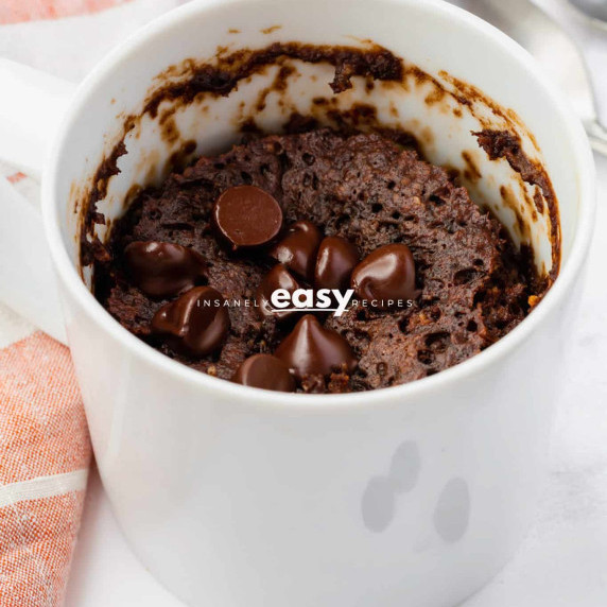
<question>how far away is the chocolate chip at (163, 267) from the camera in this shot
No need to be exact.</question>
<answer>Around 24 centimeters.</answer>
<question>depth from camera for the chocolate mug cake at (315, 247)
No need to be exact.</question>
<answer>It's about 24 centimeters away.</answer>
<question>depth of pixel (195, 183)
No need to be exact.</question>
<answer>It's 25 centimeters away.</answer>
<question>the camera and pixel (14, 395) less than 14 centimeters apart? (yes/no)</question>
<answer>No</answer>
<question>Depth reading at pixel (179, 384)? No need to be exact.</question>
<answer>Maybe 19 centimeters.</answer>
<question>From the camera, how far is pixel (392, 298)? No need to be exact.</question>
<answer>24 centimeters, roughly.</answer>
